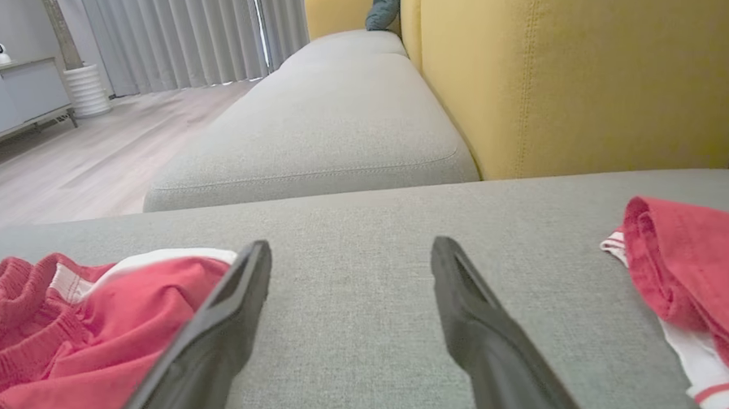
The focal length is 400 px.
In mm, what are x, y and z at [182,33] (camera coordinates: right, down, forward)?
(-1630, -1533, 3551)

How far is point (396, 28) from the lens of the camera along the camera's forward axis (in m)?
2.303

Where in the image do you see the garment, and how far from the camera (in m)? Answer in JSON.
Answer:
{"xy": [45, 350], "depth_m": 0.186}

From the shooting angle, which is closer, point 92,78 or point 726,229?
point 726,229

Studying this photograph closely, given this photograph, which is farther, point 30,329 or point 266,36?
point 266,36

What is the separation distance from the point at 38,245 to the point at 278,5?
139.62 inches

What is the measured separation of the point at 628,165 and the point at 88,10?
14.389 ft

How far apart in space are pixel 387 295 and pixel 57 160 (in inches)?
98.53

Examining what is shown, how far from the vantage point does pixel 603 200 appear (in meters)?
0.365

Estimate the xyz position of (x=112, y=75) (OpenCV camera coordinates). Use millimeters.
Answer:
(-2395, -1228, 3716)

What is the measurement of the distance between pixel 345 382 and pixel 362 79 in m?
0.926

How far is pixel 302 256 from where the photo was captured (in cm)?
31.6

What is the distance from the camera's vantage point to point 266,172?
621 mm

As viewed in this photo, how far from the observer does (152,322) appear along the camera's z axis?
187mm

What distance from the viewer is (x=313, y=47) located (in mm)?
2098

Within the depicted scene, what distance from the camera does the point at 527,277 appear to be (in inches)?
10.53

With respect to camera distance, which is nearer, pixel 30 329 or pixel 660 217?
pixel 30 329

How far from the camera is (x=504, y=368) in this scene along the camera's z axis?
0.230ft
